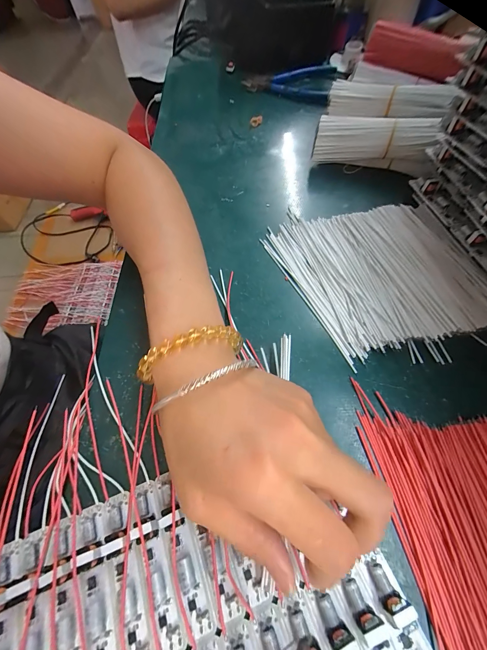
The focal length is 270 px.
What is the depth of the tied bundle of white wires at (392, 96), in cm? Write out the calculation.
Edge pixels: (328, 97), (452, 101)
Physical span ≈ 12.0 cm
Span in the image = sqrt((452 - 328)^2 + (101 - 97)^2) = 124 px
Distance from the camera = focal length * physical span / span in the image = 270 * 12.0 / 124 = 26.1 cm
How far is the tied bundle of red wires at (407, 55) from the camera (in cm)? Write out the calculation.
Edge pixels: (367, 40), (460, 66)
Physical span ≈ 9.4 cm
Span in the image = sqrt((460 - 367)^2 + (66 - 40)^2) = 97 px
Distance from the camera = focal length * physical span / span in the image = 270 * 9.4 / 97 = 26.2 cm
